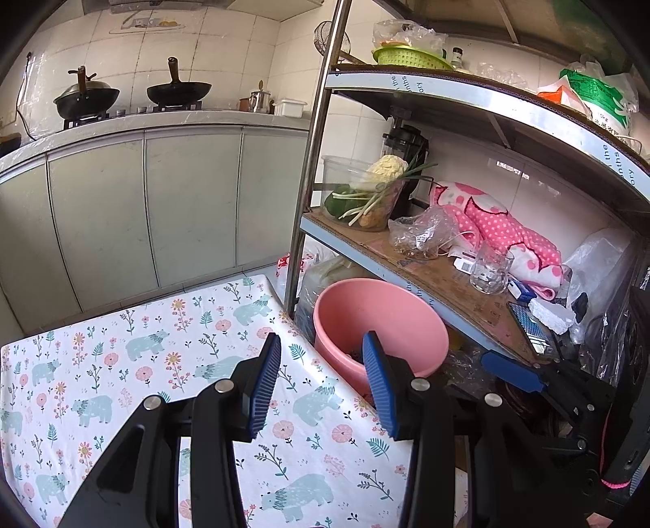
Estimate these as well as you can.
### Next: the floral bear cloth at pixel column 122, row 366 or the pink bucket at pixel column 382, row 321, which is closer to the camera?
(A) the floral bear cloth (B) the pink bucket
A

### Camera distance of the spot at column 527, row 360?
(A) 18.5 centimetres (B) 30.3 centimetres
B

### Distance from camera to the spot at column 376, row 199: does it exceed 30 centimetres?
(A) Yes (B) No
A

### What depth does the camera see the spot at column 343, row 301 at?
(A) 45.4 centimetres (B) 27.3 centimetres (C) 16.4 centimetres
A

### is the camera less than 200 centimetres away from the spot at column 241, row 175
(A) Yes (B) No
A

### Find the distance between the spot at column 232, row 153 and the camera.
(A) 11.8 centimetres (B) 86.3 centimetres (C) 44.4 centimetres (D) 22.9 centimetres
B

